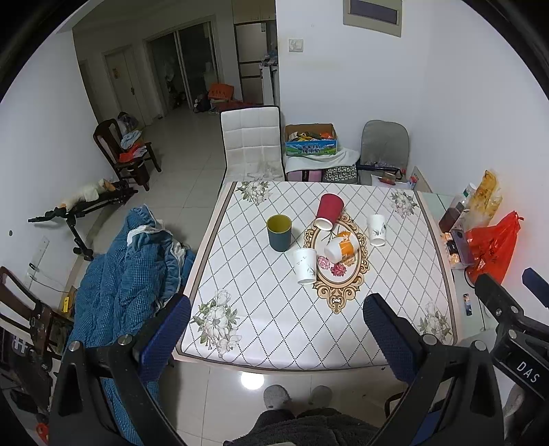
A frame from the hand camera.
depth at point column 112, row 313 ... 84 centimetres
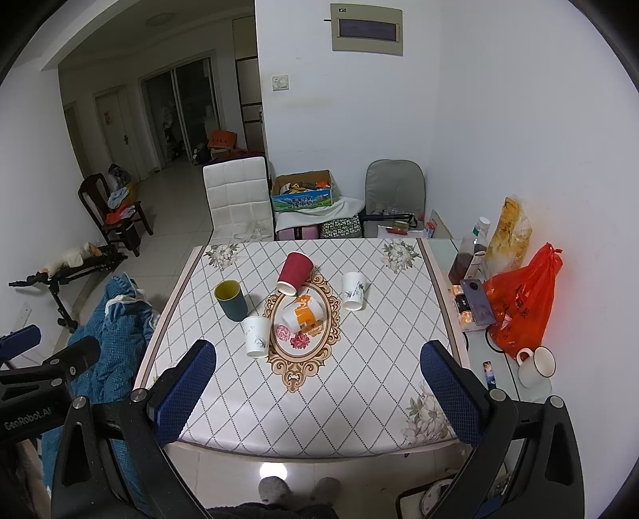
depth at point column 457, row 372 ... 8 centimetres
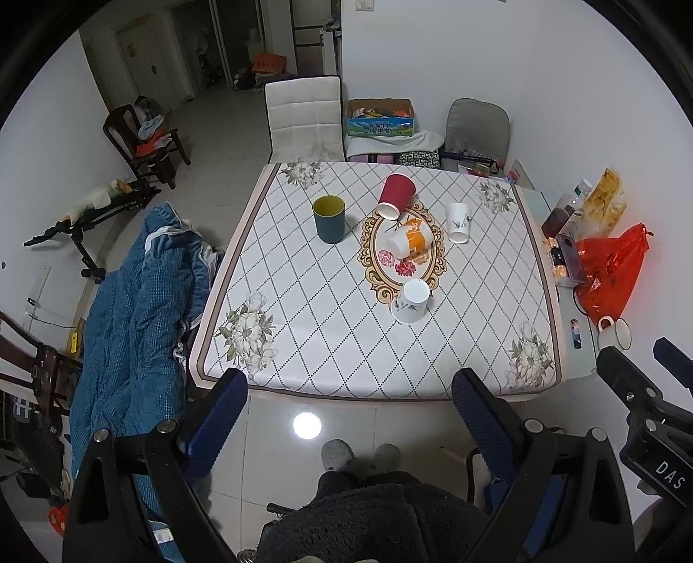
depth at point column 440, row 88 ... 105 centimetres
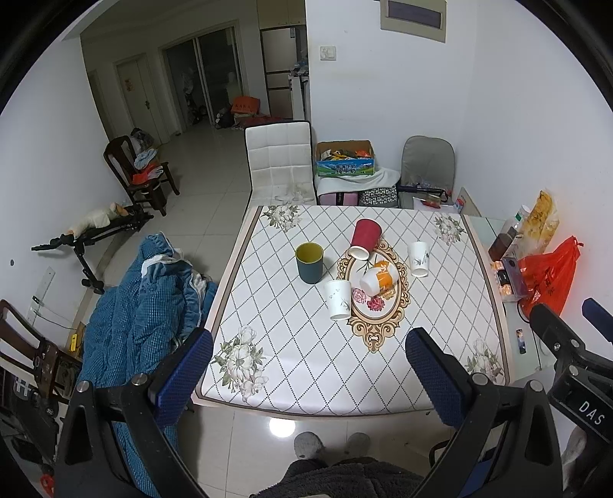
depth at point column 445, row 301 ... 60 centimetres
